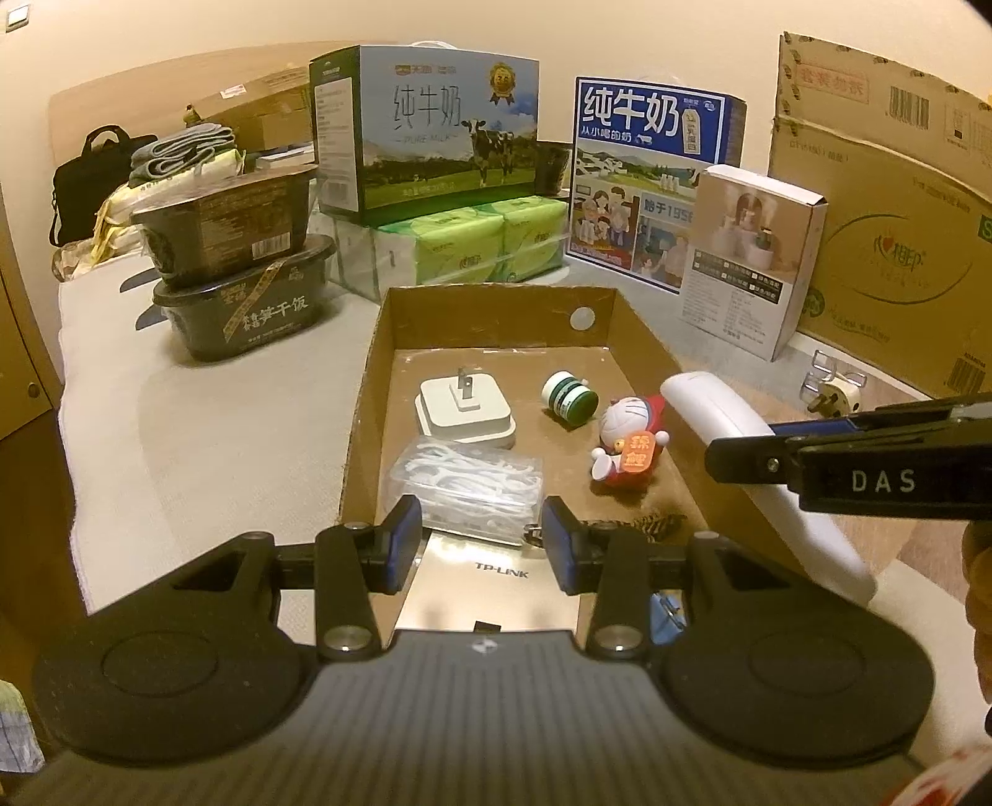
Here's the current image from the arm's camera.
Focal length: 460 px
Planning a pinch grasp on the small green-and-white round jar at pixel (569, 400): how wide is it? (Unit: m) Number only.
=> 0.044
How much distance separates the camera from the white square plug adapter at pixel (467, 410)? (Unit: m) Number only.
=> 0.309
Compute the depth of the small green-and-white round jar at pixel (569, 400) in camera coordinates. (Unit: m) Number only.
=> 0.329
